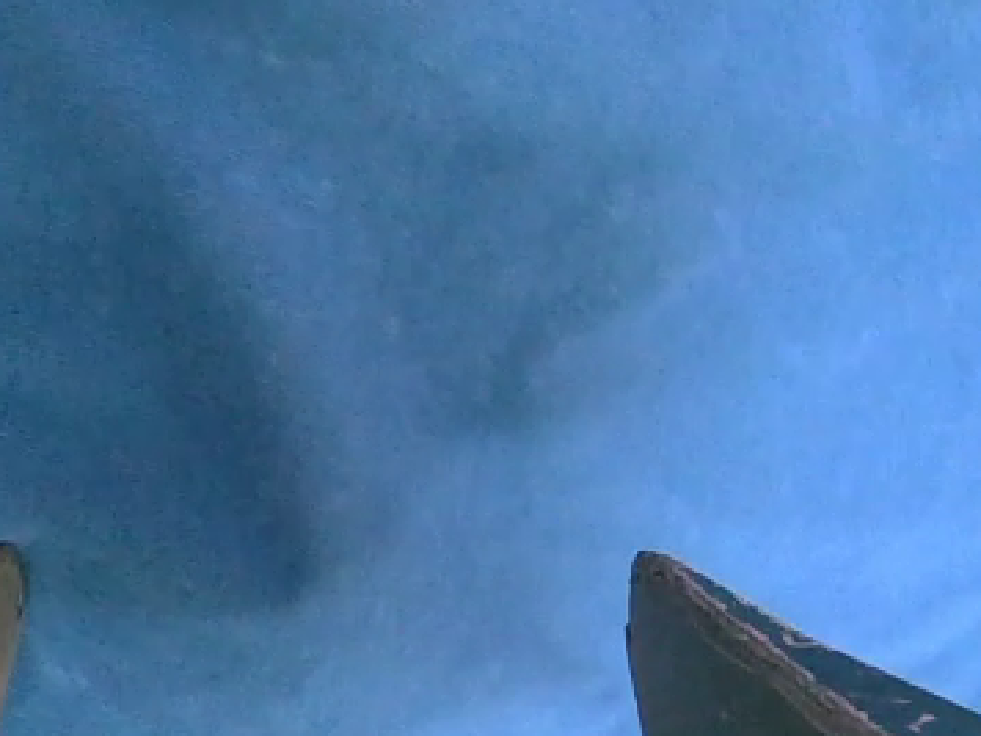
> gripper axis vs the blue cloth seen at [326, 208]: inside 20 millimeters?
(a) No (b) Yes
(a)
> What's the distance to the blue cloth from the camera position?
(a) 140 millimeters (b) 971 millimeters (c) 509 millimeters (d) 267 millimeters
(a)
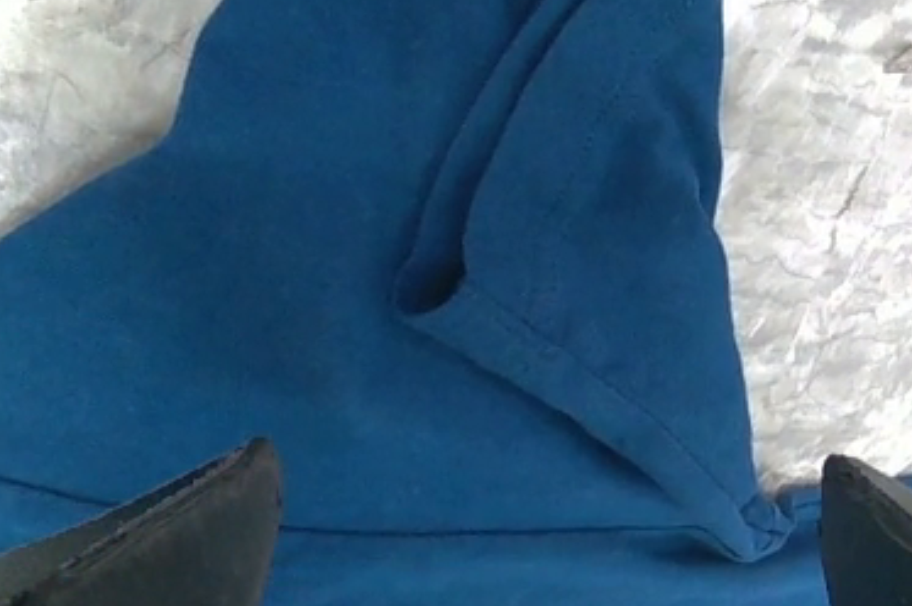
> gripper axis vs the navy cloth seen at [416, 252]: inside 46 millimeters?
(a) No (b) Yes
(b)
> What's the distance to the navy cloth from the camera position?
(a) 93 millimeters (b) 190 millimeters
(b)
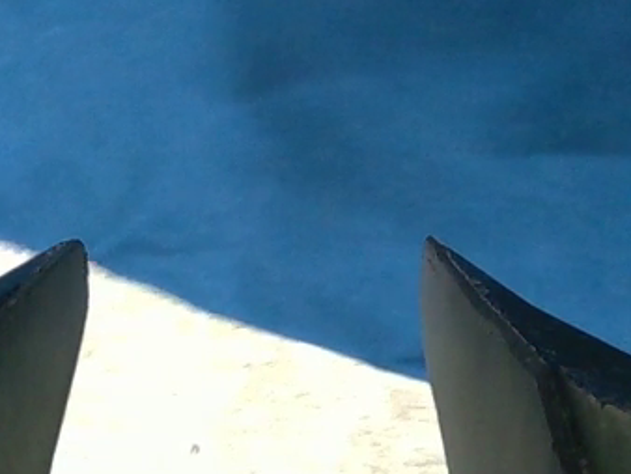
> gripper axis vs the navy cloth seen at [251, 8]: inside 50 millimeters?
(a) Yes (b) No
(a)
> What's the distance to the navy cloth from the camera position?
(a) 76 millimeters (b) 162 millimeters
(b)
